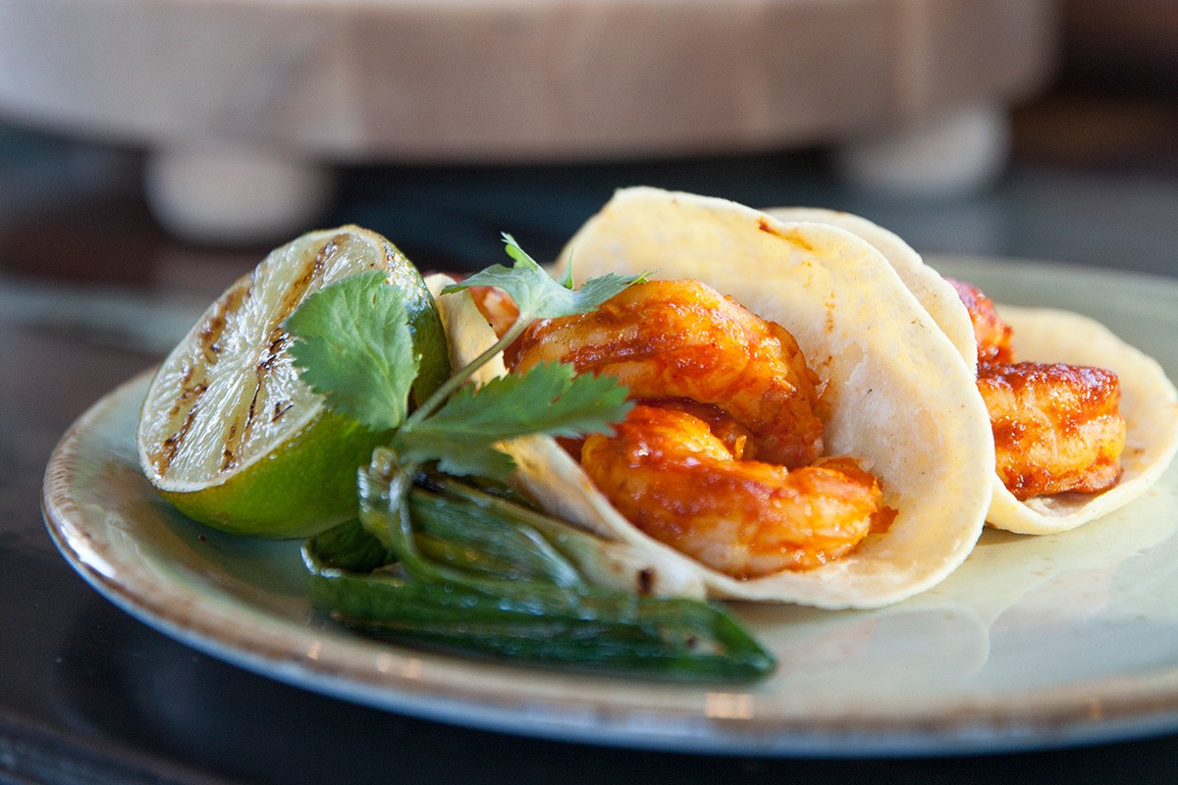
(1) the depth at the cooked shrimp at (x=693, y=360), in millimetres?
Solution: approx. 314 mm
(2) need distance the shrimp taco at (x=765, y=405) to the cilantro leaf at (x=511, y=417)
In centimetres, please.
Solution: approx. 5 cm
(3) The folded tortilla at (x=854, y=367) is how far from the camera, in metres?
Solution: approx. 0.33 m
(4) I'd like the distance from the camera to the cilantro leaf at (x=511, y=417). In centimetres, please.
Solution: approx. 30 cm
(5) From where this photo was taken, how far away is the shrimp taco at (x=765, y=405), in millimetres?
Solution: approx. 320 mm
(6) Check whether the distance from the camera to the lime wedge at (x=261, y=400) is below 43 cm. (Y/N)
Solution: Y
